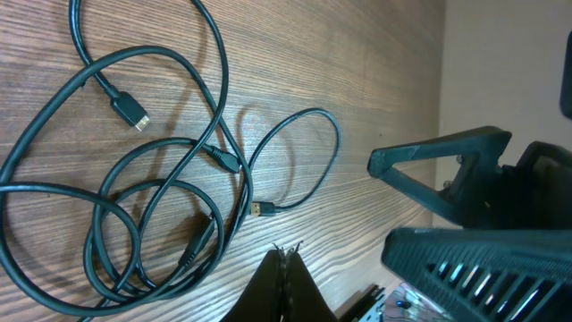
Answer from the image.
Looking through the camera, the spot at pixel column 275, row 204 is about 13.1 inches away.
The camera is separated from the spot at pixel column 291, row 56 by 13.1 inches.
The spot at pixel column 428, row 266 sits 4.3 inches from the camera.
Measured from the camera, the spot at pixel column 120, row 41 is 7.9 inches away.
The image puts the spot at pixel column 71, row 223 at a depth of 7.4 inches.
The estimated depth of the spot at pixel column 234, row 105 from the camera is 11.0 inches.
